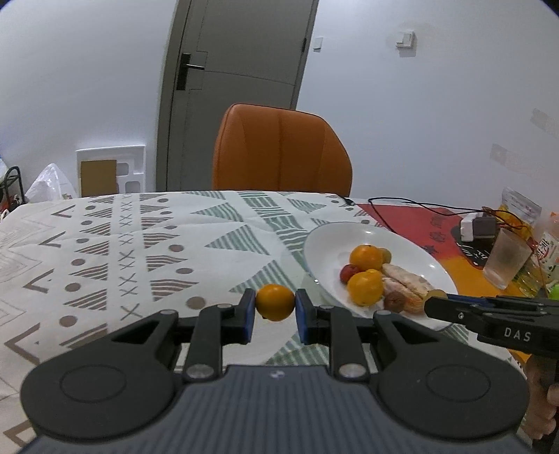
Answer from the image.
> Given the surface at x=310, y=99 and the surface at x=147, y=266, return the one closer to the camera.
The surface at x=147, y=266
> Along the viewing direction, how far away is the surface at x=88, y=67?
95.7cm
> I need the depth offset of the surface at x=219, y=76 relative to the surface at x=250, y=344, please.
112.9cm
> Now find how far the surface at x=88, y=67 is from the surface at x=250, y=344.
166.4cm
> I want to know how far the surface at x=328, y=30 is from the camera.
121.9cm
